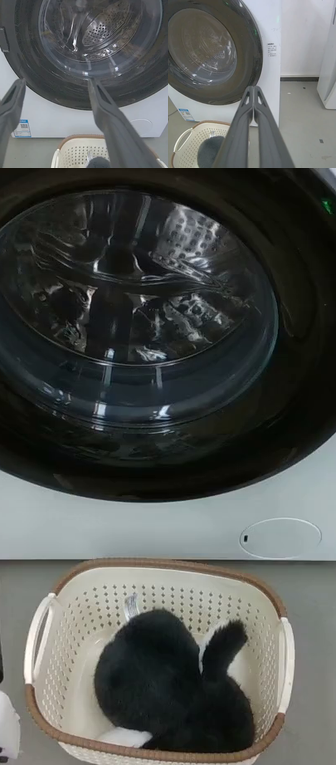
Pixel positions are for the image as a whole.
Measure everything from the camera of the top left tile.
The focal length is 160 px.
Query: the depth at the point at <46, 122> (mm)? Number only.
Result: 590
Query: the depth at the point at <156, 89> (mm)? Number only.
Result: 475
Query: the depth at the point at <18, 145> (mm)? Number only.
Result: 646
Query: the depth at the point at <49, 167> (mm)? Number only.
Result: 585
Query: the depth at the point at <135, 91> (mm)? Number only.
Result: 475
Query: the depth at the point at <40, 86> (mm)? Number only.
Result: 446
